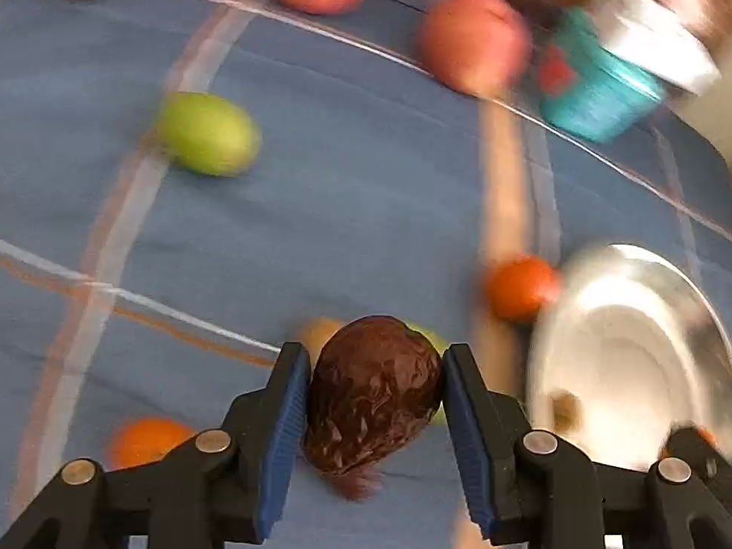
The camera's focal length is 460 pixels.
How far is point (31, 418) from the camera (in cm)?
14.1
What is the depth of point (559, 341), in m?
0.24
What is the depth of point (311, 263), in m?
0.22
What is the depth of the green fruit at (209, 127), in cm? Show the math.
Actual span: about 3.8 cm
Edges: (195, 172), (220, 96)
Span in pixels = sqrt((220 - 195)^2 + (172 - 96)^2) = 80 px
Depth = focal length * actual span / span in pixels = 460 * 3.8 / 80 = 21.9 cm
